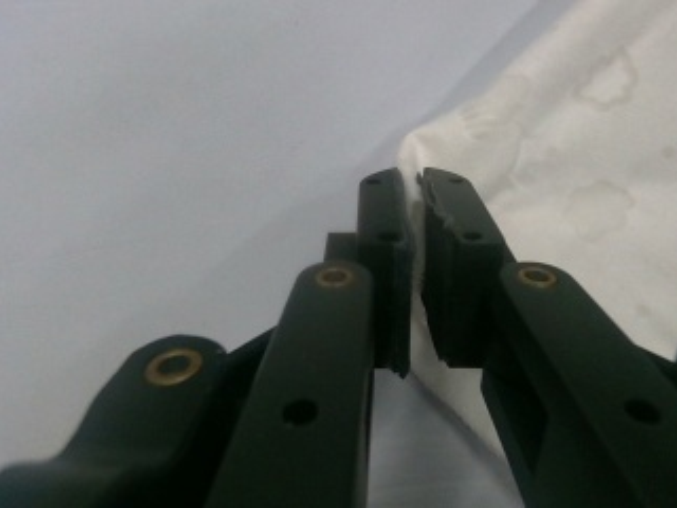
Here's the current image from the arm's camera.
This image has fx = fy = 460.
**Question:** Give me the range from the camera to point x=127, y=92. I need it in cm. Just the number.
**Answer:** 12.1

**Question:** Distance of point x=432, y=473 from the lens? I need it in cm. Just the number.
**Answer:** 9.5

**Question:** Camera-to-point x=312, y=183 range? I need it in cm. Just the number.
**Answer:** 11.3

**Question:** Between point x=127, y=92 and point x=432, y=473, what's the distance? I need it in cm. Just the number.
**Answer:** 11.7

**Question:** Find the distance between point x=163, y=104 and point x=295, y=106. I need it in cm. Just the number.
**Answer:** 3.3

